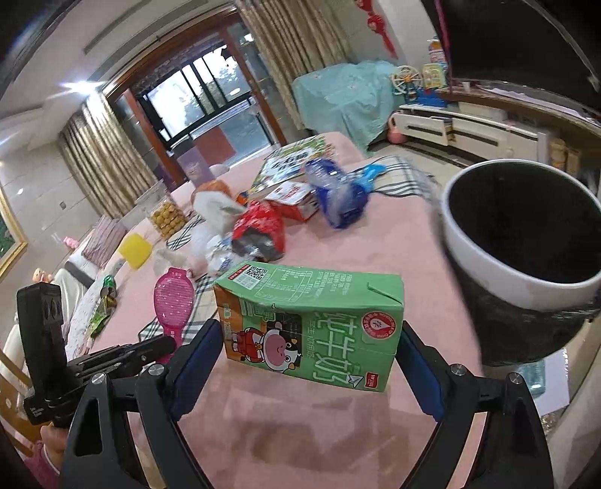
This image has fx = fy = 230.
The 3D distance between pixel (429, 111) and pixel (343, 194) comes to 58.2in.
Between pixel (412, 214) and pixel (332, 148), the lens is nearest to pixel (412, 214).
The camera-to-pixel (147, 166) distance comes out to 82.1in.
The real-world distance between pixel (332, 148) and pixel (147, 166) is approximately 103.7in.
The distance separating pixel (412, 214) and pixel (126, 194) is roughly 119.8in.
